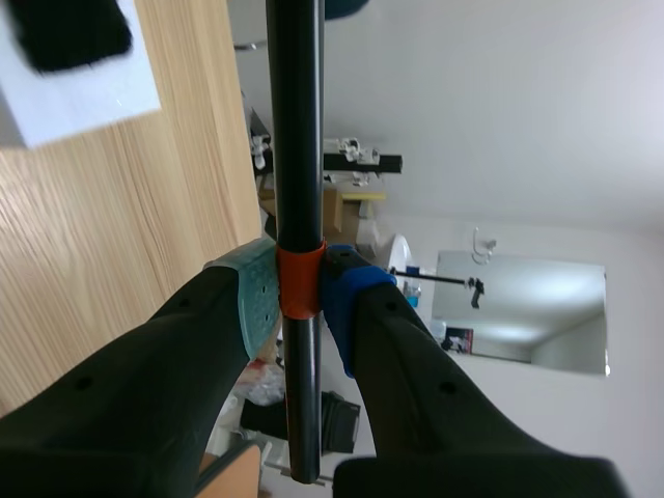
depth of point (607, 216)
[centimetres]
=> 221.3 centimetres
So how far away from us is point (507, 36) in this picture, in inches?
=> 55.4 inches
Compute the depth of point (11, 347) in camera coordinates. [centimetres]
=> 29.1 centimetres
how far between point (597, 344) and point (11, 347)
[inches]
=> 101.6 inches
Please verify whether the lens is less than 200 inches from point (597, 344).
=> Yes
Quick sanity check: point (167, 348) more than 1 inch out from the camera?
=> Yes
